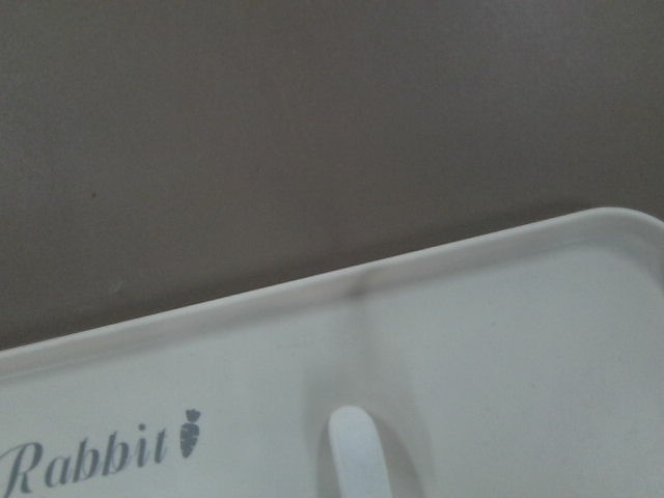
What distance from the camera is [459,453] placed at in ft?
0.568

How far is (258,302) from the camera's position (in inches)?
7.04

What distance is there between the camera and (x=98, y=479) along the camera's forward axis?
0.177 m

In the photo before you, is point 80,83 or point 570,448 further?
point 80,83

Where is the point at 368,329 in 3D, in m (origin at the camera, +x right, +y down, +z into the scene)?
(0.014, 0.029, 0.181)

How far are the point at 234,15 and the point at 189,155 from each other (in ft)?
0.209

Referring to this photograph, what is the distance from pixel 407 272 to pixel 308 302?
39 millimetres

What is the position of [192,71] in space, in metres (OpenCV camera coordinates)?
(-0.058, -0.075, 0.200)

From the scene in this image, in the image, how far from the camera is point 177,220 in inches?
7.55

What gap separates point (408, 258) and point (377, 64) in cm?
8.3

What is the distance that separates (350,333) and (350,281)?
0.020 meters

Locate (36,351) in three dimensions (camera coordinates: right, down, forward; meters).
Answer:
(-0.110, 0.037, 0.179)

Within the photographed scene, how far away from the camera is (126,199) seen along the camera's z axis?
194 millimetres

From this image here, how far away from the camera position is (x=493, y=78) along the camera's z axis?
7.68 inches

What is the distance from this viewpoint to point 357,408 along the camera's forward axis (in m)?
0.176

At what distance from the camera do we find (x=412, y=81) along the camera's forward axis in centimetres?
19.6

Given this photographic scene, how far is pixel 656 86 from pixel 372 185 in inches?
4.74

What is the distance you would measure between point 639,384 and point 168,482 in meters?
0.175

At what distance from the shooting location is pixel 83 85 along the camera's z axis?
20.2 cm
